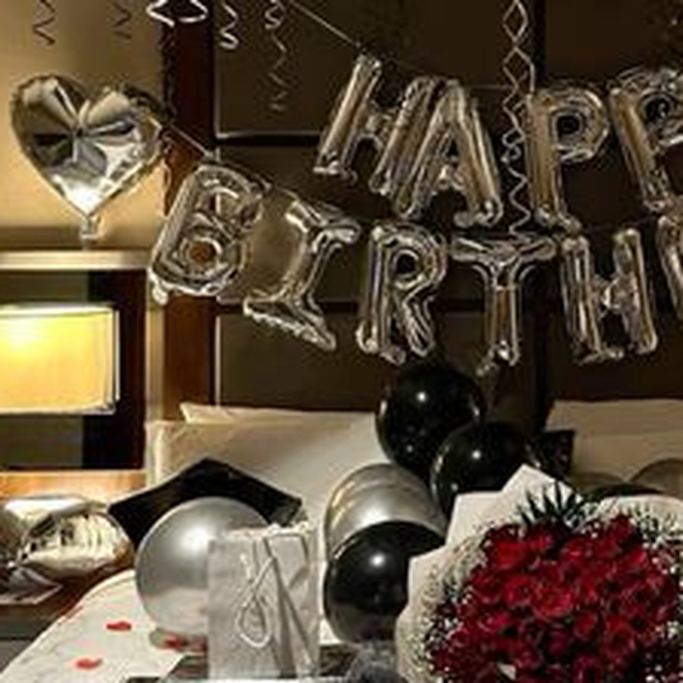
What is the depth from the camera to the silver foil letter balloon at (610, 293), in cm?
362.1
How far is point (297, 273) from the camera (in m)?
3.660
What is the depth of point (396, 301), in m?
3.600
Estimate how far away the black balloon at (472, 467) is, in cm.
316.0
